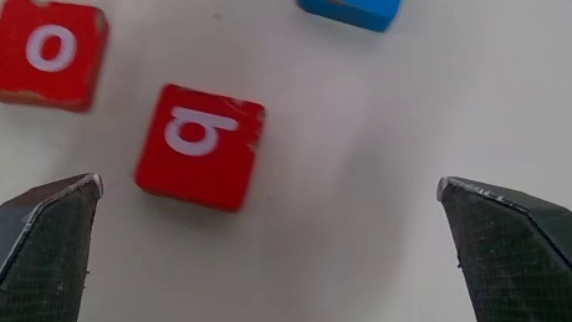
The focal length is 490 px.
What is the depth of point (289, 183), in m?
0.14
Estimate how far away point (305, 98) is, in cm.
15.1
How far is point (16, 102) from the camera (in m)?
0.15
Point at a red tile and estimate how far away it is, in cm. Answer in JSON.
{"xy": [199, 153], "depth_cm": 13.6}
